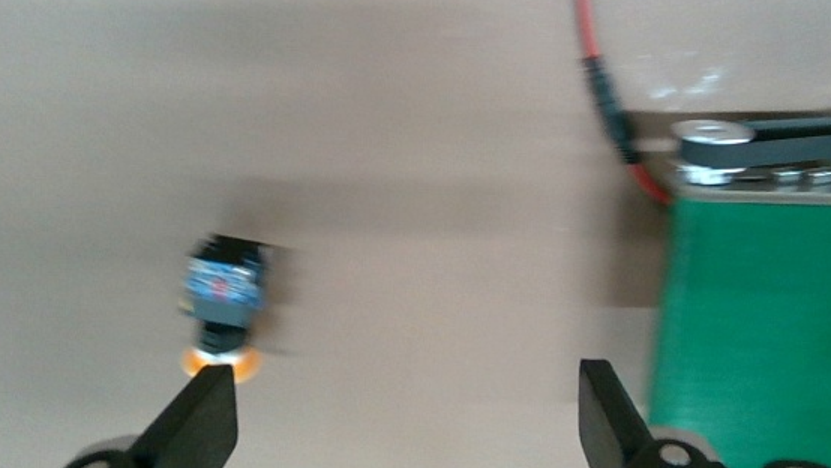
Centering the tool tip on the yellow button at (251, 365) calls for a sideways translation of 10.7 cm to the left.
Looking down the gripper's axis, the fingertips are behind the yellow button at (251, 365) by 17.6 cm.
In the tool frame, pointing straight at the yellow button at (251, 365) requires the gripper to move down.
